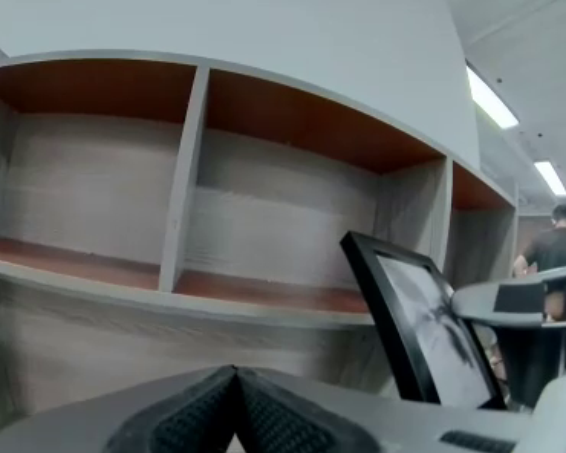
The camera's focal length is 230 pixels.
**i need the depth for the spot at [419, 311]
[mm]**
151 mm

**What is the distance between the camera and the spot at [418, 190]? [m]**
0.323 m

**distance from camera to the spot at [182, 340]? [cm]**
28.6 cm

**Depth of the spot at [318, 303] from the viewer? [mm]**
241 mm

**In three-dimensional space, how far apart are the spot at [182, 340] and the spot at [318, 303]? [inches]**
8.0 in

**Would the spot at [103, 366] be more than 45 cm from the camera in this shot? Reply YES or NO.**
NO

